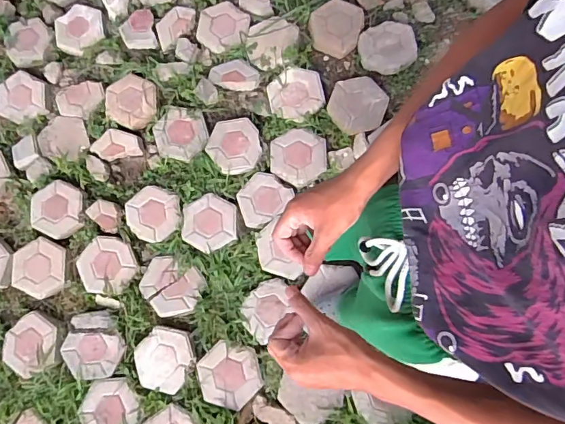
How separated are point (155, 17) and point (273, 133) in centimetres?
68.5

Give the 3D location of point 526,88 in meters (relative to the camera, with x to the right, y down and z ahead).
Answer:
(0.154, -0.079, 0.295)

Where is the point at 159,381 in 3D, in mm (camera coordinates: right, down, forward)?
(-404, 553, 1417)

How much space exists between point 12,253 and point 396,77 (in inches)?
60.26

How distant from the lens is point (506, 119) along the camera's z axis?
322 millimetres

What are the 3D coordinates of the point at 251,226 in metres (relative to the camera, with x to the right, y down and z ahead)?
(-0.113, 0.051, 1.557)

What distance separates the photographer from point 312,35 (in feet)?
5.43

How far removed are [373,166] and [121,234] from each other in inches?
50.00

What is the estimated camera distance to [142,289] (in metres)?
1.50

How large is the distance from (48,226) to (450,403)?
1.49 m

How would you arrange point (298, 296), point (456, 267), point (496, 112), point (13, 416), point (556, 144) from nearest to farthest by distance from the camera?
1. point (556, 144)
2. point (496, 112)
3. point (456, 267)
4. point (298, 296)
5. point (13, 416)

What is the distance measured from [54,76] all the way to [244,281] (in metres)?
1.11

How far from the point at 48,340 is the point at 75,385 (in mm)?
173

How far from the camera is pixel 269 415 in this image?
1411 mm

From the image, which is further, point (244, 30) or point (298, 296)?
point (244, 30)

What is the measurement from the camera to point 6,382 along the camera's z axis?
142.6 centimetres

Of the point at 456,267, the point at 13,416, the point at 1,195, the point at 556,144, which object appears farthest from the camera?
the point at 1,195

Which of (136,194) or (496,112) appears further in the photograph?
(136,194)

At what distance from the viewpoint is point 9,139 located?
5.262 feet

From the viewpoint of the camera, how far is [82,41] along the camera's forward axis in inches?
65.51

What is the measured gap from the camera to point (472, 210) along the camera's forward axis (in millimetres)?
377

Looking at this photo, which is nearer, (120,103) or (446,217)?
(446,217)

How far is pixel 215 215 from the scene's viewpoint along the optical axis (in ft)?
5.09
